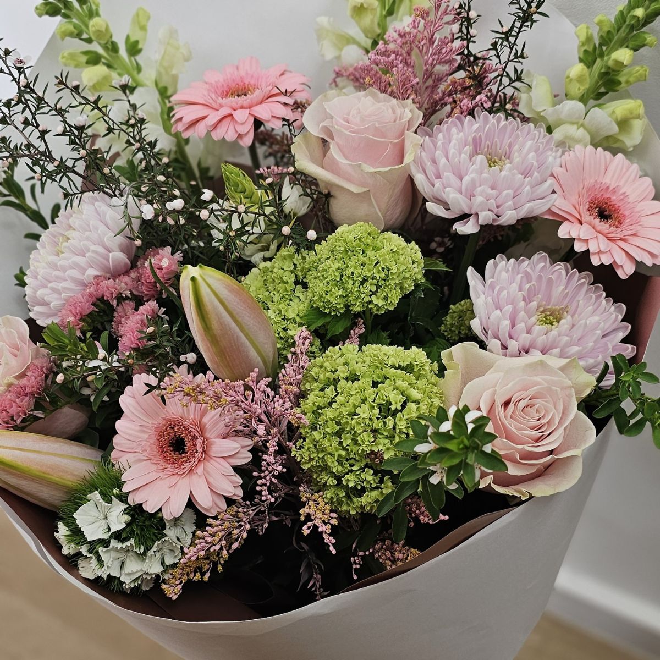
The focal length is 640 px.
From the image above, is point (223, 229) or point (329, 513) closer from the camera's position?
point (329, 513)

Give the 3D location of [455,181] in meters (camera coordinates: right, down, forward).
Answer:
(0.10, -0.12, 0.50)

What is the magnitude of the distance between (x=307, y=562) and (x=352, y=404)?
0.54ft

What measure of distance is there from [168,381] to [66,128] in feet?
0.95

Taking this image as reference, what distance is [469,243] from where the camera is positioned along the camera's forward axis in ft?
1.90

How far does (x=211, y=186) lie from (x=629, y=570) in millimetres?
1019

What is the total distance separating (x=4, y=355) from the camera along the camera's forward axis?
552 millimetres

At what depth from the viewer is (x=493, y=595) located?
1.63 ft

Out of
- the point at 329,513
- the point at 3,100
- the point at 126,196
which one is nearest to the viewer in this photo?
the point at 329,513

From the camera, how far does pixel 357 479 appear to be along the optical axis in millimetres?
451

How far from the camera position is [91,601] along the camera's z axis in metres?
1.39

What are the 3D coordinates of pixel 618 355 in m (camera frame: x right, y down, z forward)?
(0.22, 0.02, 0.48)

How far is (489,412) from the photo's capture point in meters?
0.45

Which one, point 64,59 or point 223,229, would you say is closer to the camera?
point 223,229

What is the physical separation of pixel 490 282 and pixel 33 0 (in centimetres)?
66

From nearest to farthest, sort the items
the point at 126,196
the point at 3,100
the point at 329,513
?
the point at 329,513 < the point at 126,196 < the point at 3,100

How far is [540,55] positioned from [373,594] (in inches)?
21.3

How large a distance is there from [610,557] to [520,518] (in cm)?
90

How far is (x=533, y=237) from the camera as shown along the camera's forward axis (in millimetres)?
635

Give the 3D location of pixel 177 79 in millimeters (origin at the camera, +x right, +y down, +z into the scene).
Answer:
(-174, -285, 726)

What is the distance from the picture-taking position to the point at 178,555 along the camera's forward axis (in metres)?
0.49

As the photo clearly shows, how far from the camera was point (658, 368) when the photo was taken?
2.93 feet
